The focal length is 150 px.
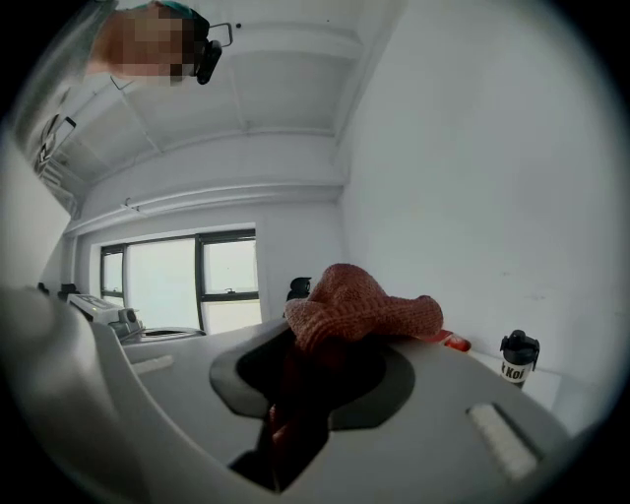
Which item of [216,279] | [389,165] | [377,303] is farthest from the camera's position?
[216,279]

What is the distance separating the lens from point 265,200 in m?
1.740

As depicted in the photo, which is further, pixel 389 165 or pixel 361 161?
pixel 361 161

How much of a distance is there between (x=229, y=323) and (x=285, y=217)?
66.39 inches

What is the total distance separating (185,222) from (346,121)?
2385mm

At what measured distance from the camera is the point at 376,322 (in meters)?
0.072

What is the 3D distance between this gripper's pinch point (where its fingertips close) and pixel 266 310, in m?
1.765

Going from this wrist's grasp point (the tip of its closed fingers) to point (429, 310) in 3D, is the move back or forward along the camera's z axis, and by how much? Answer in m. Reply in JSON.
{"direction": "back", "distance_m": 0.029}

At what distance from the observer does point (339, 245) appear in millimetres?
1872

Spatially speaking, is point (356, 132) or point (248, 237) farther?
point (248, 237)

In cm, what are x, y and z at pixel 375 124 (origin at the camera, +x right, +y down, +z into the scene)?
(45.6, -94.2, 89.5)

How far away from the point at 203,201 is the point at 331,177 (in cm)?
147.3

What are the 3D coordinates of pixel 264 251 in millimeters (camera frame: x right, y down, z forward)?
(-615, 42, 1730)

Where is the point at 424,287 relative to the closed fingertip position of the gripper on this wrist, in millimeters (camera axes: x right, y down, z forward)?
(591, 161, 572)

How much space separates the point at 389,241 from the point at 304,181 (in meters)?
0.995

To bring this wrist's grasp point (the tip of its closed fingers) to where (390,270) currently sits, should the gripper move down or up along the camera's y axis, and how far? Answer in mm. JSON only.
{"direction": "down", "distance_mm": 104}

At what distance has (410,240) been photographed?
2.531ft

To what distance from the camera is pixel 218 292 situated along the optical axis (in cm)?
185.9

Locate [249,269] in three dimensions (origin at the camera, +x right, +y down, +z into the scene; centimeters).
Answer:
(-92.4, 29.7, 197.1)

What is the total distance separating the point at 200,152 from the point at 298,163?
4.599 feet

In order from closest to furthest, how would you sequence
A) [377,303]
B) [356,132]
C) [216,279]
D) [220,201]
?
[377,303], [356,132], [220,201], [216,279]

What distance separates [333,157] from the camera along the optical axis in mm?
1818

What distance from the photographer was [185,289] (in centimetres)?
174.4

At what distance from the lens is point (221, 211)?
172.9 cm

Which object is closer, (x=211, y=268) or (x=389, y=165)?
(x=389, y=165)

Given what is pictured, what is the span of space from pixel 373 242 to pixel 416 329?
46.65 inches

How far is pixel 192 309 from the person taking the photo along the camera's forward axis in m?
1.716
